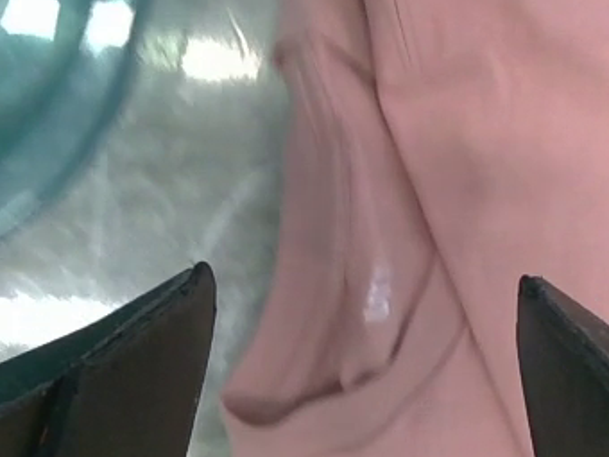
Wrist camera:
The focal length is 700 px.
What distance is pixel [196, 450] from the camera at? Somewhere near 27.7 cm.
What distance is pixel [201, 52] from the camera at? Somewhere near 25.3 cm.
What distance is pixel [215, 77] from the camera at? Somewhere near 25.5 cm.
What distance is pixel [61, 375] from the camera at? Somewhere near 9.3 cm.
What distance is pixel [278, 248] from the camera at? Somewhere near 26.7 cm.
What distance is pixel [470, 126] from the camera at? Somewhere near 26.6 cm.
